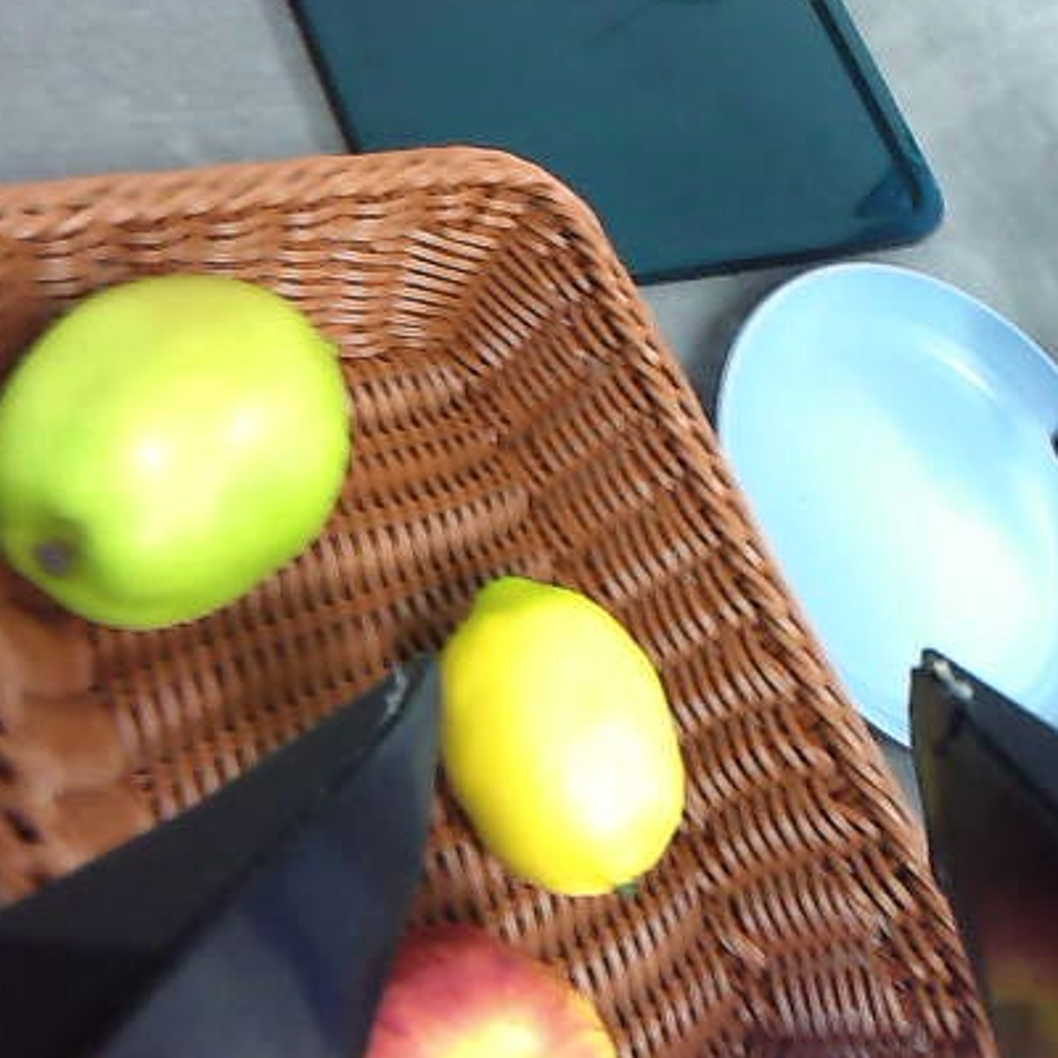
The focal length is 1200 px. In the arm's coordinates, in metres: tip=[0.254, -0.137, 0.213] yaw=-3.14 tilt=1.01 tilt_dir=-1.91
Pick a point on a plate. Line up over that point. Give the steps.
Plate: at (890, 416)
Spot straight below the gripper: (278, 977)
Error right in the image ≈ 0.201 m
Error up in the image ≈ 0.220 m
Image right, in the arm's axes = (cos(yaw), sin(yaw)) = (cos(-3.14), sin(-3.14)) = (-1.000, -0.002)
Image up, in the arm's axes = (-sin(yaw), cos(yaw)) = (0.002, -1.000)
Move = error right · image right + error up · image up = 0.201 · (-1.000, -0.002) + 0.220 · (0.002, -1.000) = (-0.201, -0.220) m
Target = tip + move = (0.254, -0.137) + (-0.201, -0.220) = (0.053, -0.357) m
Length of the move = √((-0.201)² + (-0.220)²) = 0.298 m
Lined up to begin with (within 0.02 m)? 0.298 ≥ 0.02, so no
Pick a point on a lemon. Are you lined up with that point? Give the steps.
Lemon: at (562, 755)
Spot straight below the gripper: (278, 977)
Error right in the image ≈ 0.044 m
Error up in the image ≈ 0.042 m
Image right, in the arm's axes = (cos(yaw), sin(yaw)) = (cos(-3.14), sin(-3.14)) = (-1.000, -0.002)
Image up, in the arm's axes = (-sin(yaw), cos(yaw)) = (0.002, -1.000)
Move = error right · image right + error up · image up = 0.044 · (-1.000, -0.002) + 0.042 · (0.002, -1.000) = (-0.044, -0.042) m
Target = tip + move = (0.254, -0.137) + (-0.044, -0.042) = (0.210, -0.179) m
Length of the move = √((-0.044)² + (-0.042)²) = 0.061 m
Lined up (within 0.02 m)? 0.061 ≥ 0.02, so no
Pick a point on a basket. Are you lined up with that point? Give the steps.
Basket: at (532, 437)
Spot straight below the gripper: (278, 977)
Error right in the image ≈ 0.044 m
Error up in the image ≈ 0.152 m
Image right, in the arm's axes = (cos(yaw), sin(yaw)) = (cos(-3.14), sin(-3.14)) = (-1.000, -0.002)
Image up, in the arm's axes = (-sin(yaw), cos(yaw)) = (0.002, -1.000)
Move = error right · image right + error up · image up = 0.044 · (-1.000, -0.002) + 0.152 · (0.002, -1.000) = (-0.044, -0.152) m
Target = tip + move = (0.254, -0.137) + (-0.044, -0.152) = (0.210, -0.289) m
Length of the move = √((-0.044)² + (-0.152)²) = 0.158 m
Lined up (within 0.02 m)? 0.158 ≥ 0.02, so no
